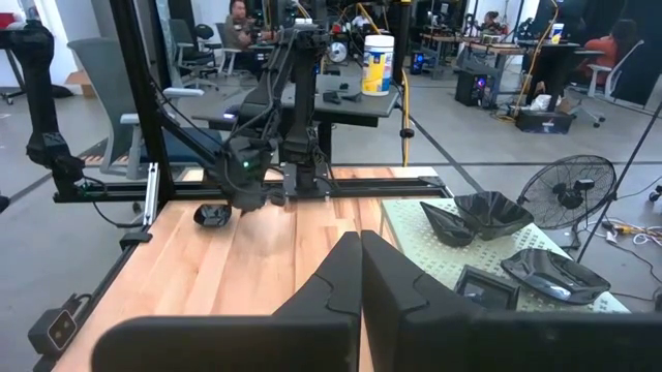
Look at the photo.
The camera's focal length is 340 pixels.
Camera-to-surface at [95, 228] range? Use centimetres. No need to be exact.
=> Approx. 196cm.
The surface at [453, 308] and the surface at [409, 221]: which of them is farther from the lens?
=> The surface at [409, 221].
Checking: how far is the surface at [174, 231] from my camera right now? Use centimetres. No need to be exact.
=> Approx. 72cm.
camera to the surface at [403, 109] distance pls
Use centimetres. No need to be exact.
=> Approx. 148cm.
